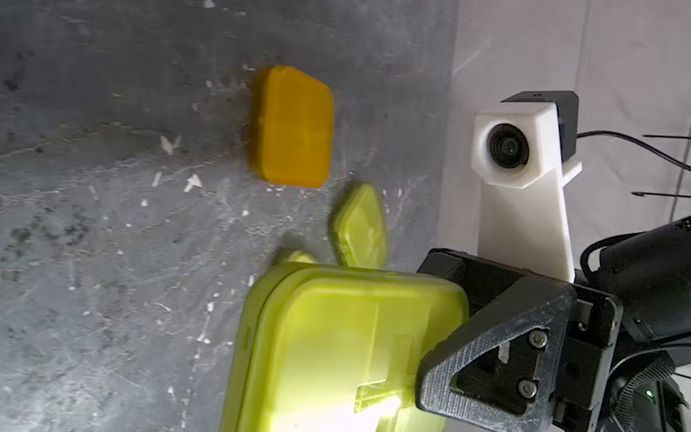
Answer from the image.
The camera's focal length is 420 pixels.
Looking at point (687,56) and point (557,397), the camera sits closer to point (557,397).
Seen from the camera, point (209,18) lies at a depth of 23.7 cm.
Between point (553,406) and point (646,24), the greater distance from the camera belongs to point (646,24).
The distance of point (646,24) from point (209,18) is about 61.2 cm.
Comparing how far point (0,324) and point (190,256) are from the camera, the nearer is point (0,324).
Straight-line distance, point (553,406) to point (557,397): 0.4 cm.
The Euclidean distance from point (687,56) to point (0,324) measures 74.9 cm.
